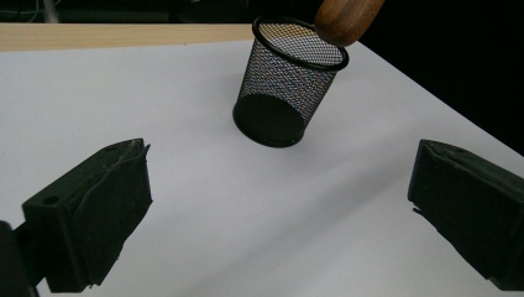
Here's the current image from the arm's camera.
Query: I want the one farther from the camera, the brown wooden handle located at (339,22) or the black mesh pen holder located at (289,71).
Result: The black mesh pen holder
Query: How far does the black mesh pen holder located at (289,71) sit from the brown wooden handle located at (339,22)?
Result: Roughly 7 centimeters
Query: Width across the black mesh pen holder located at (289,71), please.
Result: Roughly 7 centimeters
